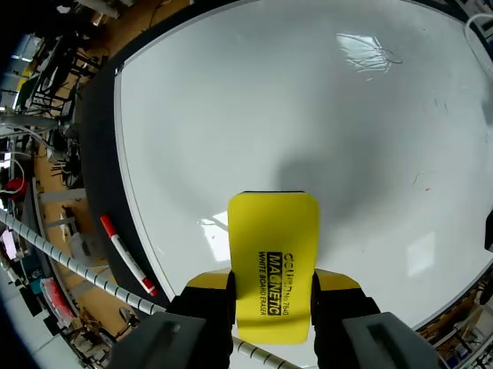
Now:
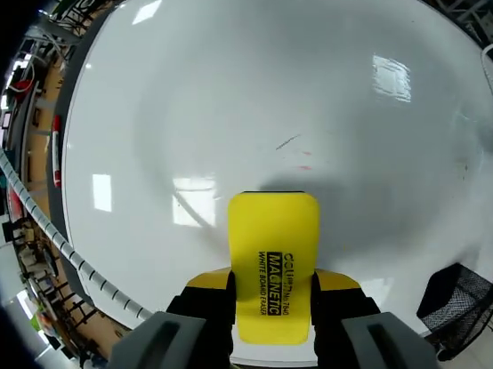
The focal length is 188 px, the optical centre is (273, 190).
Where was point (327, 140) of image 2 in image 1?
[432, 168]
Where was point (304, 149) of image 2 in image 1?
[424, 179]
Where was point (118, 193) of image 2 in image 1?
hidden
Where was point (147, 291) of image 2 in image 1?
hidden
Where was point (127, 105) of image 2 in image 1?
[265, 186]
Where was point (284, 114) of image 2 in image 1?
[410, 160]
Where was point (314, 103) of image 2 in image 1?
[420, 146]
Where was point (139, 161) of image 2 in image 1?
hidden
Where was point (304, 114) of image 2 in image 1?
[418, 155]
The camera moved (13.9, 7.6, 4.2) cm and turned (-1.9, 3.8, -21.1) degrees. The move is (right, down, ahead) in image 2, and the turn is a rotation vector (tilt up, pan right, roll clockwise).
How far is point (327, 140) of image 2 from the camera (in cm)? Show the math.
In image 1: (432, 168)
Lens distortion: too large to triangulate
Depth ≈ 13.9 cm
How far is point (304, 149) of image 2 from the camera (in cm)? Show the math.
In image 1: (424, 179)
Lens distortion: too large to triangulate
Depth ≈ 14.1 cm
